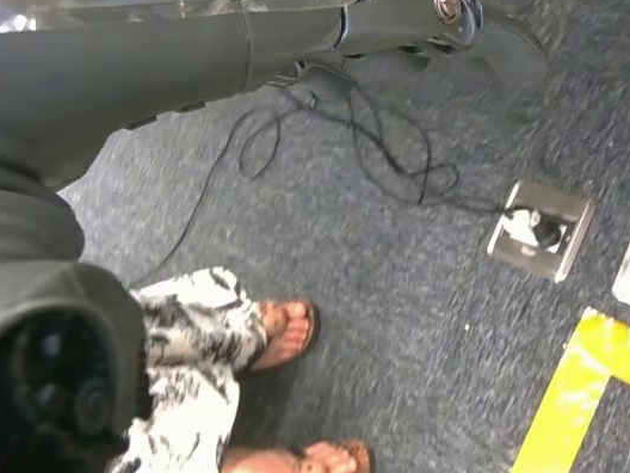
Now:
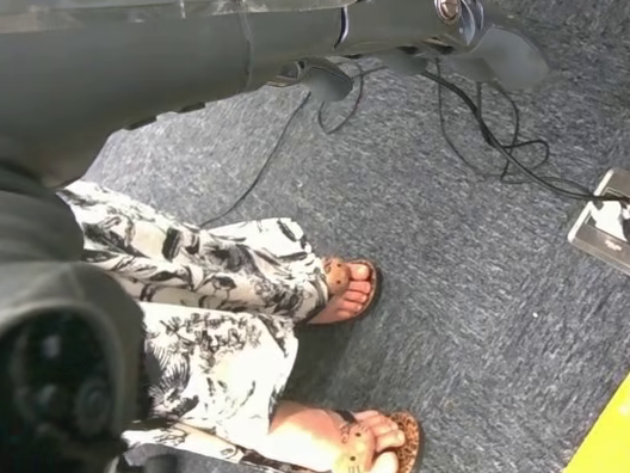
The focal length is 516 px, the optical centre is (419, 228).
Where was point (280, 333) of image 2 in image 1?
[220, 381]
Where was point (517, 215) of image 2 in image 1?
[438, 236]
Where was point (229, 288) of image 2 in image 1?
[164, 344]
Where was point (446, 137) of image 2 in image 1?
[365, 170]
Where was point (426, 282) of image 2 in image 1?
[362, 311]
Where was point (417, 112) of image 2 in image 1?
[334, 149]
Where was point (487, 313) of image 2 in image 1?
[422, 333]
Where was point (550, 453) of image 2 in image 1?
[497, 455]
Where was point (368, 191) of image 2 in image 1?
[296, 231]
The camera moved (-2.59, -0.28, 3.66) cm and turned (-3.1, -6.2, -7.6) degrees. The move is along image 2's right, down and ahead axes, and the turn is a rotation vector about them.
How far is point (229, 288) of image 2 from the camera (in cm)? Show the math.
In image 1: (164, 344)
Lens distortion: small
Without the rotation = (164, 344) rotated by (3.1, 6.2, 7.6) degrees = (222, 281)
Shift in x = 222 - 229 = -7 px, too small to triangulate
Depth by eye ≈ 62.1 cm
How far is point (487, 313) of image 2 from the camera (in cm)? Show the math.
In image 1: (422, 333)
Lens distortion: small
Without the rotation = (422, 333) rotated by (3.1, 6.2, 7.6) degrees = (466, 308)
Shift in x = 466 - 487 = -21 px
Pixels from centre = 466 - 419 = 47 px
Depth = (focal length * move right - pixels from centre * move ahead) / shift = (516 * (-2.59) - 47 * 3.66) / (-21) = (-1336.44 - 172.02) / (-21) = -1508.46 / (-21) = 71.8 cm
